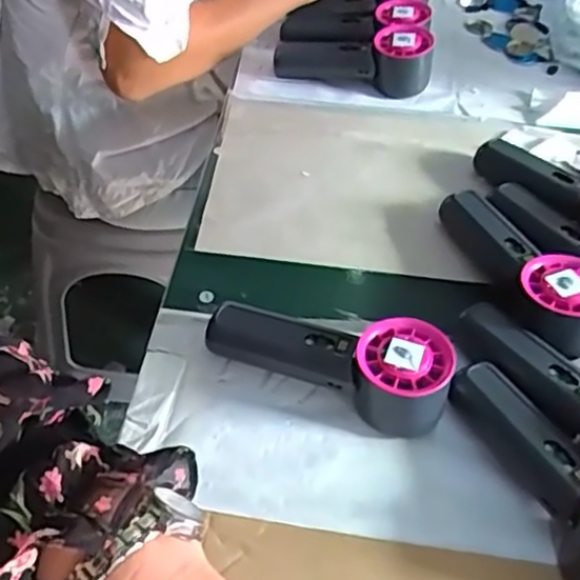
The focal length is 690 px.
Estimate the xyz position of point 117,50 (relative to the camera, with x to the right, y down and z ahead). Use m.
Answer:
(-0.170, -0.236, 0.659)

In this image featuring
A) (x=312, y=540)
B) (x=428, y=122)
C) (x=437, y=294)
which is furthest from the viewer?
(x=428, y=122)

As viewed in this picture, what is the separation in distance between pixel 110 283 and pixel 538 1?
2.535ft

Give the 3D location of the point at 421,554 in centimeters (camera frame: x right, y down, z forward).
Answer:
(7.3, 14.6, 40.3)

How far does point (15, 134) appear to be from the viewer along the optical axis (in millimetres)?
860

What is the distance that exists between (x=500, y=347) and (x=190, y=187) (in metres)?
0.475

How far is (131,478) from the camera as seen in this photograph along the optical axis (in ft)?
0.954

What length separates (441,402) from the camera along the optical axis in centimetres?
44.3

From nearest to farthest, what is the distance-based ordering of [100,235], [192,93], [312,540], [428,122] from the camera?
[312,540] < [428,122] < [192,93] < [100,235]

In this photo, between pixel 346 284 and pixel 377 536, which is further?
pixel 346 284

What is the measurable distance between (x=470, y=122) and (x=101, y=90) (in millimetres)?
405

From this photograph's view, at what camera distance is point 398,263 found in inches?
21.63

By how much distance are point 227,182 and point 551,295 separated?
275mm

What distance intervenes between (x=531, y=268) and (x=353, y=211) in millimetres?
154

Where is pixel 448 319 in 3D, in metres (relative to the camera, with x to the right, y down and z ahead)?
(0.109, 0.020, 0.489)

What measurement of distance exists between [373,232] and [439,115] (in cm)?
18.7

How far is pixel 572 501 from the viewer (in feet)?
1.301

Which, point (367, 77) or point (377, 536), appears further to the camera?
point (367, 77)

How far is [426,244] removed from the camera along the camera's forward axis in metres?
0.562

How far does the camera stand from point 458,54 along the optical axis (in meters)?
0.764

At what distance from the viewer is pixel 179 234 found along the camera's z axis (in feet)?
3.029

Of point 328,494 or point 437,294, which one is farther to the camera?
point 437,294

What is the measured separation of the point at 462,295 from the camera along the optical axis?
51.8 centimetres
